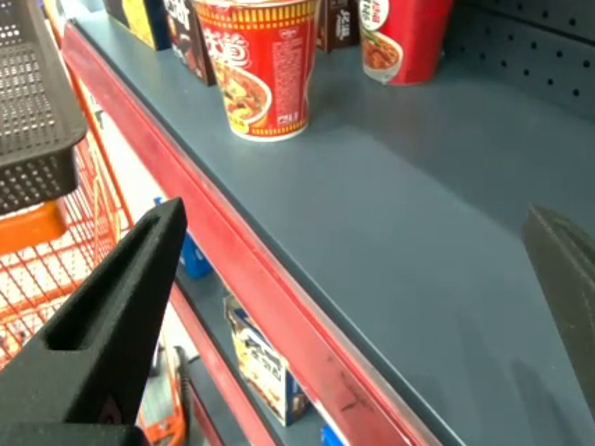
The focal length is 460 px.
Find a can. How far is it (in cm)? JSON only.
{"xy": [405, 6], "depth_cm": 39.4}
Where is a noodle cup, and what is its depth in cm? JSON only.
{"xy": [257, 13], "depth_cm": 30.1}
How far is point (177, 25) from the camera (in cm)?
44.8
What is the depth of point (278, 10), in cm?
30.3
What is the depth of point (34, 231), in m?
0.52
